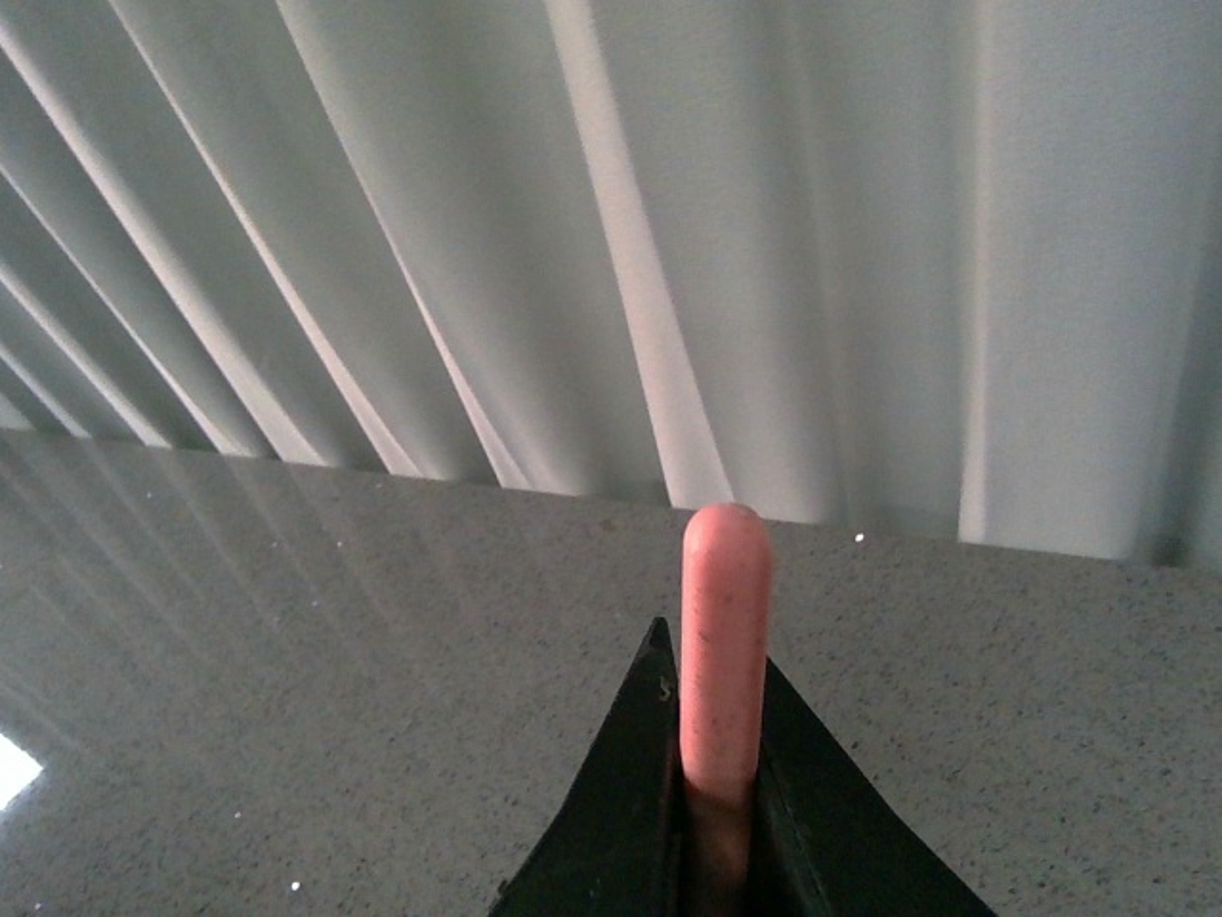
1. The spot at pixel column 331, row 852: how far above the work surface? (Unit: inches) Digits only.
0.0
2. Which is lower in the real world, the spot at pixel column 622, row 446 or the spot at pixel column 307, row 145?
spot at pixel column 622, row 446
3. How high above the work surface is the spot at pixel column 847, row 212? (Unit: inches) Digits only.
7.1
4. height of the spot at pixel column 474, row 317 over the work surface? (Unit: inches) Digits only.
6.4
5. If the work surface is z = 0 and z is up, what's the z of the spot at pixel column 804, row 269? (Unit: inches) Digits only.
6.2
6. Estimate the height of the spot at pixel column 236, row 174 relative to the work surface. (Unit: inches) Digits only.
11.1
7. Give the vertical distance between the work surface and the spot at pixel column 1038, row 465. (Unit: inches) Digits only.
2.4
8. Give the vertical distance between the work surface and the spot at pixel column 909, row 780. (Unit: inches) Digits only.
0.0
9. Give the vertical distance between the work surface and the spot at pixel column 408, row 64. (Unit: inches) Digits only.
12.3
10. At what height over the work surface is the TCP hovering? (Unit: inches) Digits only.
10.5
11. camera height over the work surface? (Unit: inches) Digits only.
13.6
